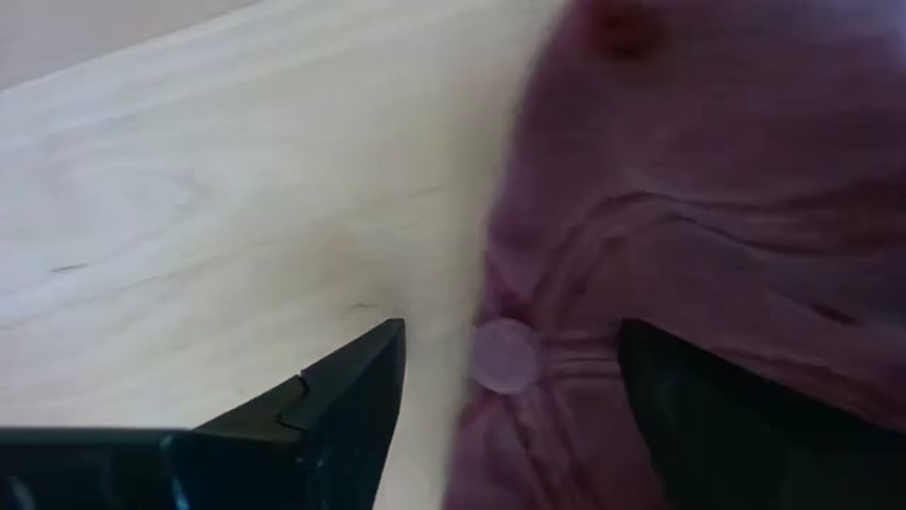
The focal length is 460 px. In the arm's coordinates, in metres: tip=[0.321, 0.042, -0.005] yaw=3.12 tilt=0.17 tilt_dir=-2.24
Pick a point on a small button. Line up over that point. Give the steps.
Small button: pixel (504, 353)
Going straight down, the gripper lands at: (499, 338)
Offset right in the picture: about 0.000 m
Offset up in the picture: about 0.000 m
Picture right, in the arm's axes = (cos(yaw), sin(yaw)) = (cos(3.12), sin(3.12)) = (-1.000, 0.022)
Picture up, in the arm's axes = (-sin(yaw), cos(yaw)) = (-0.022, -1.000)
Move = offset right * picture right + offset up * picture up = 0.000 * (-1.000, 0.022) + 0.000 * (-0.022, -1.000) = (0.000, 0.000) m
Target = tip + move = (0.321, 0.042) + (0.000, 0.000) = (0.321, 0.042) m
Length of the move = sqrt(0.000^2 + 0.000^2) = 0.000 m
Lined up before the move (within 0.02 m)? 0.000 < 0.02, so yes
